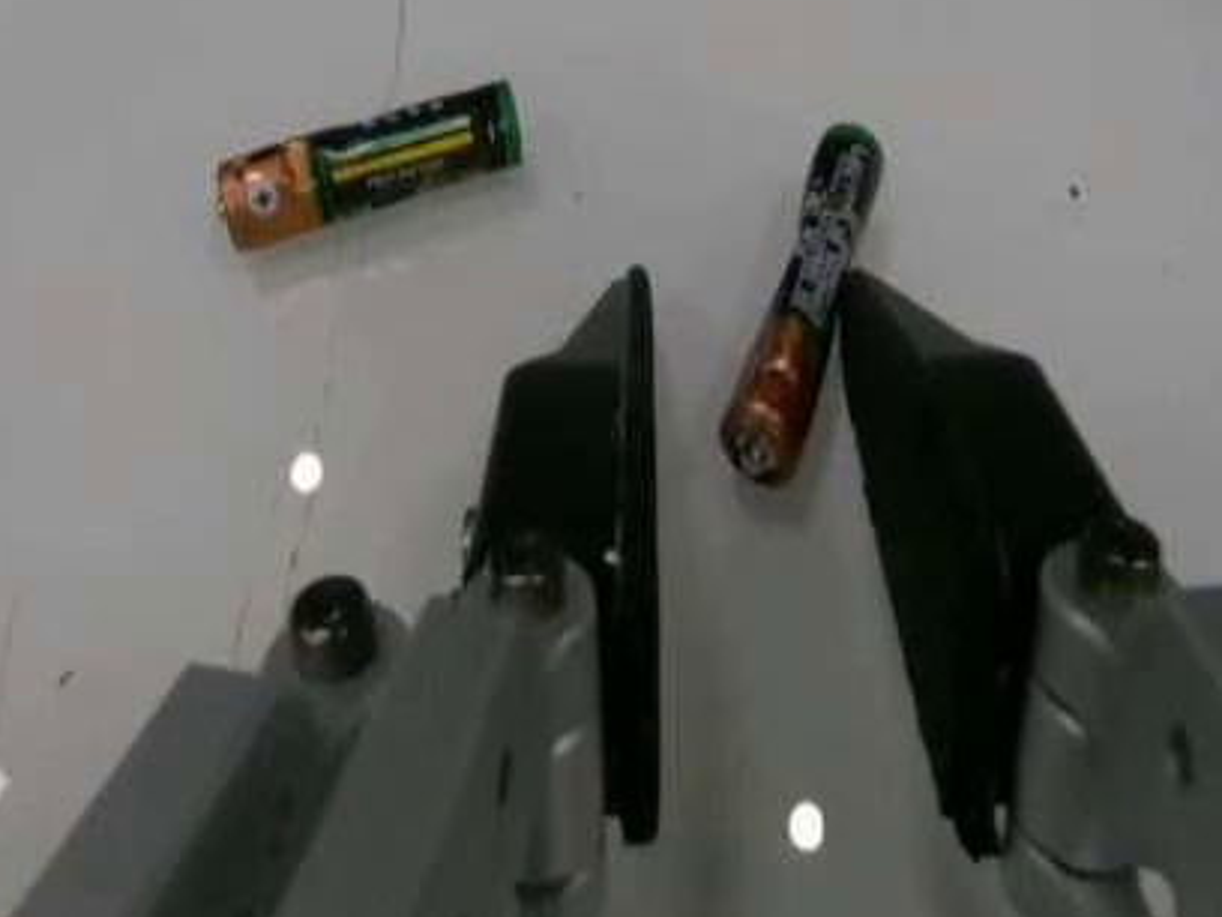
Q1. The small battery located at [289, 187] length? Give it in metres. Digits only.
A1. 0.043

